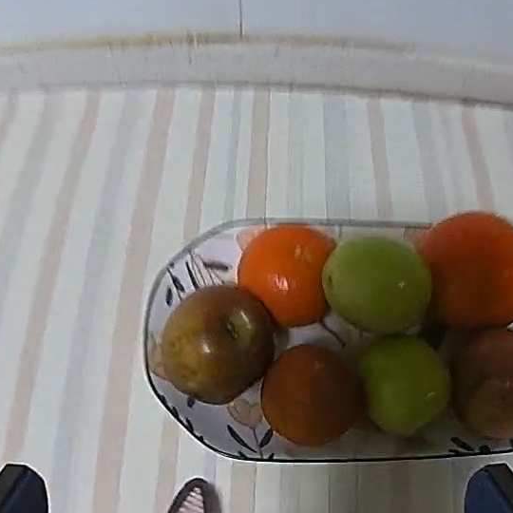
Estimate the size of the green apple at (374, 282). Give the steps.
Real size ≈ 6.2 cm
Endpoints: (323, 270), (431, 297)
Apparent size = √((431 - 323)² + (297 - 270)²) = 111 px
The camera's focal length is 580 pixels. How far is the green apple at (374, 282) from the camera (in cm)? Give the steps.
Distance = focal length · real size / apparent size = 580 · 6.2 / 111 = 32.4 cm
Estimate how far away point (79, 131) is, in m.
0.454
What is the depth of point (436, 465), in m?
0.338
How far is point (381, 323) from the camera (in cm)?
30.7
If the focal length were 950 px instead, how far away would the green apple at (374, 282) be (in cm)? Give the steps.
Distance = focal length · real size / apparent size = 950 · 6.2 / 111 = 53.1 cm
